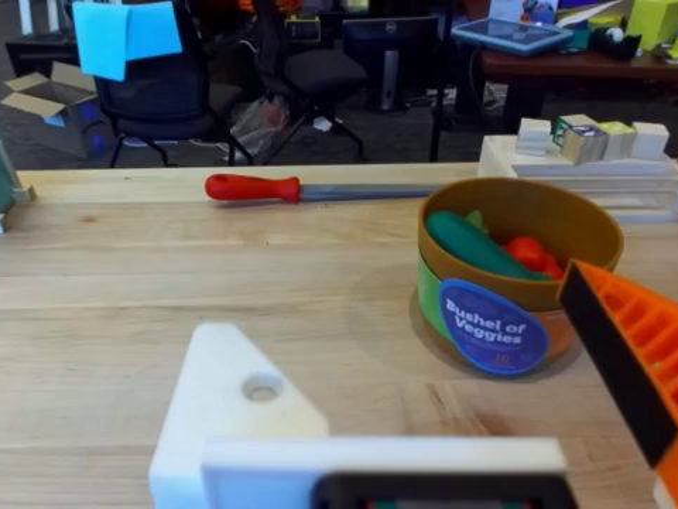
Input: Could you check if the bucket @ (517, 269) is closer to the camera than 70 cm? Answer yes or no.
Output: Yes.
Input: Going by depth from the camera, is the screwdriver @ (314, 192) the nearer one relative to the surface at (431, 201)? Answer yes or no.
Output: No.
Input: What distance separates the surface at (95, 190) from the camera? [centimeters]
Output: 61.2 cm, roughly.
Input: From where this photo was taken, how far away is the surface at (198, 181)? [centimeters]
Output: The surface at (198, 181) sits about 62.8 cm away.
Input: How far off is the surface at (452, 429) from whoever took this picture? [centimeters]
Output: About 34.2 cm from the camera.
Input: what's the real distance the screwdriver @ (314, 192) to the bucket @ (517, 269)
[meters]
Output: Roughly 0.298 m.
